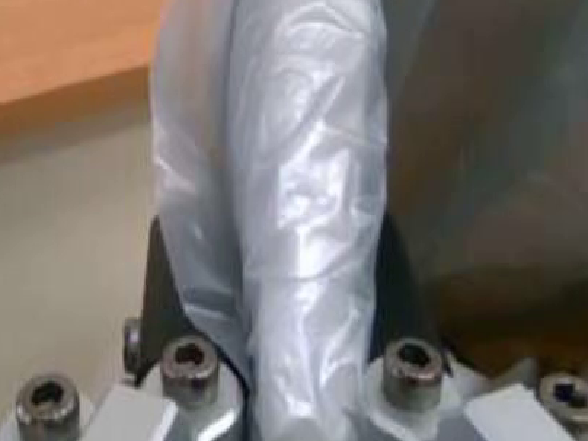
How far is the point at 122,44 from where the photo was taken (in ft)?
1.10

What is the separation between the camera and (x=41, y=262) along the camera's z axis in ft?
1.17

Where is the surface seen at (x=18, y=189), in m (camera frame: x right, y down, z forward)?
(-0.135, -0.011, 0.334)

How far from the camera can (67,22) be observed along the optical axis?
1.175 ft

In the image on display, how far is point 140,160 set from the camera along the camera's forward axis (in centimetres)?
34.9

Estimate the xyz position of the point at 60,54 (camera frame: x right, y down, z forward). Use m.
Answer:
(-0.114, -0.061, 0.333)

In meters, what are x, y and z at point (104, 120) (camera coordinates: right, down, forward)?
(-0.091, -0.036, 0.333)

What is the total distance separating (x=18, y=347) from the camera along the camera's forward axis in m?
0.37

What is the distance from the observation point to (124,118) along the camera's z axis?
33.6 centimetres

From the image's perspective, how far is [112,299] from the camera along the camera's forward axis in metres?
0.38

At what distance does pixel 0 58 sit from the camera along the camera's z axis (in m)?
0.34

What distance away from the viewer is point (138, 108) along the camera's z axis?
0.34 meters
